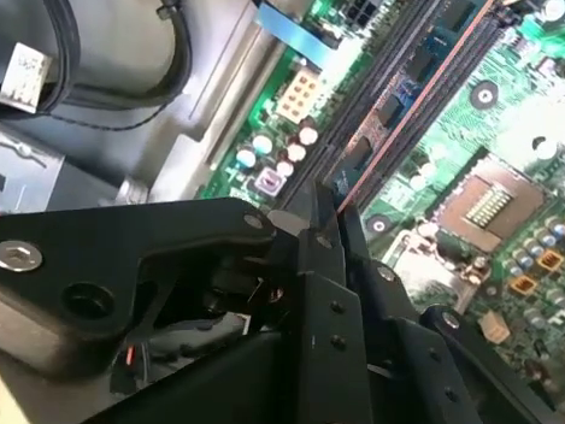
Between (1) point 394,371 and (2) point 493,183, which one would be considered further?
(2) point 493,183

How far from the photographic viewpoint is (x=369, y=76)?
0.189m

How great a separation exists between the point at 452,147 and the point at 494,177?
25mm

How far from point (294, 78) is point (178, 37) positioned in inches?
2.06

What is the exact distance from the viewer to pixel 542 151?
0.674 feet

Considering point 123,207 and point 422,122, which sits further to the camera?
point 422,122

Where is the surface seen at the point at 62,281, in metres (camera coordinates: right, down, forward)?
(-0.032, 0.010, 0.070)

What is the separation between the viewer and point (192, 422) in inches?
2.53

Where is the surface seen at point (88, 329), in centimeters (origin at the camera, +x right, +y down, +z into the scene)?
(-2.6, 1.6, 6.5)

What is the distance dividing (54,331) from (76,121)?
0.598ft

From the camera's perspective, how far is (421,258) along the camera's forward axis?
23.1 centimetres

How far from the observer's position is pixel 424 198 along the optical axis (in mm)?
220

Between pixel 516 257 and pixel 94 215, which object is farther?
pixel 516 257

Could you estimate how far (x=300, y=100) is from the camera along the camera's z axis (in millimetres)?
191

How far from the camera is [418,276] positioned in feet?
0.781

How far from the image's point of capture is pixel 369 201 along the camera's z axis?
0.709 ft

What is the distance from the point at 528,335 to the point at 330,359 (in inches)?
9.06
